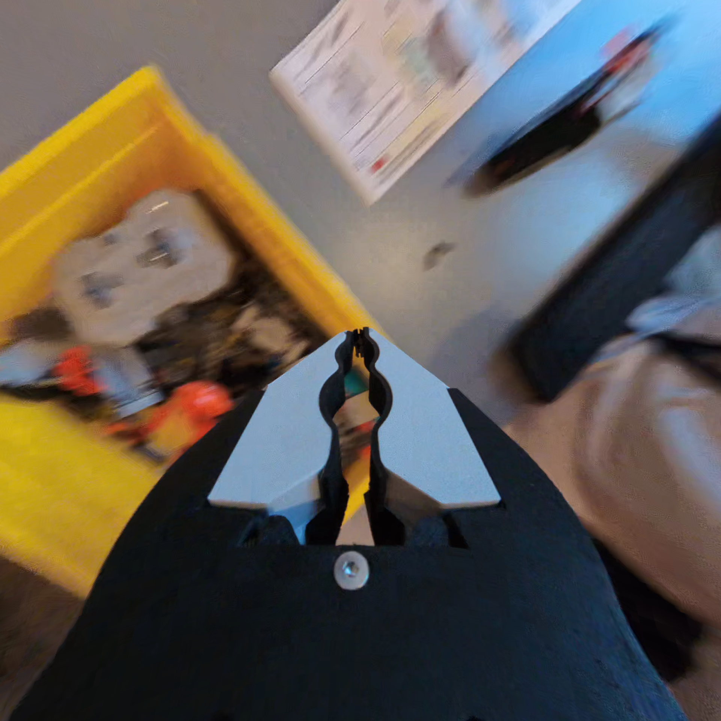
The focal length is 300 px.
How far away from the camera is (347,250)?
280 mm

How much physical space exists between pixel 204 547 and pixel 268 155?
283mm

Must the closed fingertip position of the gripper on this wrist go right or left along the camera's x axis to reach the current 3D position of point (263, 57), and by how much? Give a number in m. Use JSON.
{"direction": "left", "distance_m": 0.075}

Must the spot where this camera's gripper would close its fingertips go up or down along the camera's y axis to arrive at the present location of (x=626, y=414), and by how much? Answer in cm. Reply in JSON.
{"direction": "down", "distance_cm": 7.9}

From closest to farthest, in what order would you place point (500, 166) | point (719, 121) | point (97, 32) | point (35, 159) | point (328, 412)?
point (328, 412)
point (35, 159)
point (97, 32)
point (500, 166)
point (719, 121)

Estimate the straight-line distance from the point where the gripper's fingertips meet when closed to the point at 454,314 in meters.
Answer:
0.20

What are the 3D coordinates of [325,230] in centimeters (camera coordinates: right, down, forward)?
(-3.1, -11.7, 27.1)

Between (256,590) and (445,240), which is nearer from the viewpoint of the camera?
(256,590)

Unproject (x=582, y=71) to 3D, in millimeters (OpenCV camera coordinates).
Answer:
(230, -298, 312)

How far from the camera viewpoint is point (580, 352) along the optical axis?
35.4cm

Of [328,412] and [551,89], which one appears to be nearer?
[328,412]

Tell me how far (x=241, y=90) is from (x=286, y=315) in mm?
176

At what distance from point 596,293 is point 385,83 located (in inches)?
12.08

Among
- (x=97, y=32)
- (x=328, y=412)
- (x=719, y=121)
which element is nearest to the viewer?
(x=328, y=412)

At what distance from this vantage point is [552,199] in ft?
1.08

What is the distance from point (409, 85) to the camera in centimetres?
26.1

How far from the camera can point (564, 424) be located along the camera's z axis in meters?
0.43

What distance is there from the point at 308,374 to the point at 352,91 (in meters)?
0.28

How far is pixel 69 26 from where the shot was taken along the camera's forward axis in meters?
0.20

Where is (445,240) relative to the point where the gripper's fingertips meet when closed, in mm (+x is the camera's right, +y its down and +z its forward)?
(87, -107, 152)

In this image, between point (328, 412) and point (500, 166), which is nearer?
point (328, 412)

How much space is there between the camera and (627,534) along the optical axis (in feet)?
1.19

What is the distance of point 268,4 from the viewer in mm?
231

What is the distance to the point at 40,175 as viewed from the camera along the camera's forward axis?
14.0 cm

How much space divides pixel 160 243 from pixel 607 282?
0.43 m

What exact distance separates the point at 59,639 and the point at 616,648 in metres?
1.51

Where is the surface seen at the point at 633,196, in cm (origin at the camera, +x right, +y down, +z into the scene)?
(32.6, -19.5, 36.1)
